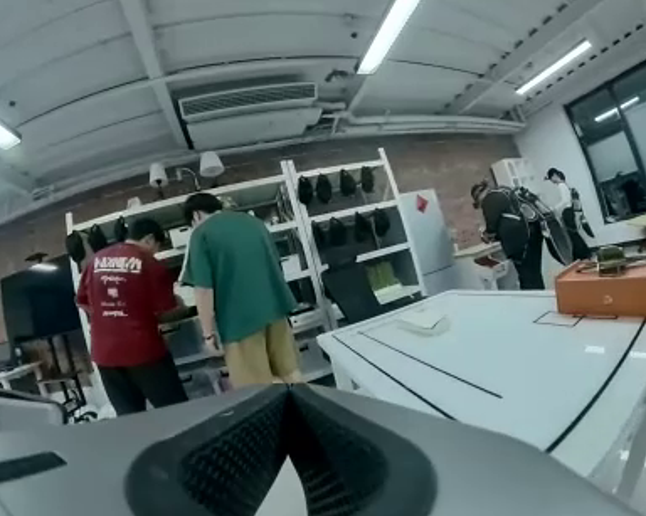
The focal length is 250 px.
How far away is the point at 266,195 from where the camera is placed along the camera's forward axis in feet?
8.047

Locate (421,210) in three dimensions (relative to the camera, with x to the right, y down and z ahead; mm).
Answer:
(1017, -482, 2549)

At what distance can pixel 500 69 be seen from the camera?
2580 millimetres

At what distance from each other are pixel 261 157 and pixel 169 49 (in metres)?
1.539

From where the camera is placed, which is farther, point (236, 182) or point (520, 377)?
point (236, 182)

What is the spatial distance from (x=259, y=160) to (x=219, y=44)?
1368 millimetres

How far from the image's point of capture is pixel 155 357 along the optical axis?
3.554 ft

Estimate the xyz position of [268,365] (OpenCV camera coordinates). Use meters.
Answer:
(-0.289, 0.588, 1.297)

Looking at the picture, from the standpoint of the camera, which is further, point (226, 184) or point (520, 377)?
point (226, 184)

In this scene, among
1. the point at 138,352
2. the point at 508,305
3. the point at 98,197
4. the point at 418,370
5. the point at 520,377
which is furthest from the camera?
the point at 98,197

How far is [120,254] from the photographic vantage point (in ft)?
3.631

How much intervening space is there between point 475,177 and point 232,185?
3714 mm

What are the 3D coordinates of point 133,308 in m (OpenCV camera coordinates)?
(-0.955, 0.260, 1.074)

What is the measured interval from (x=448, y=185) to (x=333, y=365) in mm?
3562

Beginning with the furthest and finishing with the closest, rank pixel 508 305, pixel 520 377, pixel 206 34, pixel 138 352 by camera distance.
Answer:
pixel 206 34 → pixel 138 352 → pixel 508 305 → pixel 520 377

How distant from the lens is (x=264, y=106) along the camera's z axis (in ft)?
7.379

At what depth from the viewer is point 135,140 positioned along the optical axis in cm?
223.8

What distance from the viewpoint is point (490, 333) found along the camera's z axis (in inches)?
19.86

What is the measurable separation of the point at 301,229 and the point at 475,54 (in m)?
3.024

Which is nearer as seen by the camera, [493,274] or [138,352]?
[138,352]

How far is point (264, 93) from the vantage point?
6.749 ft

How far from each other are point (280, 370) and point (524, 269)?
2.091m

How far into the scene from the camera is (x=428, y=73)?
8.773 feet
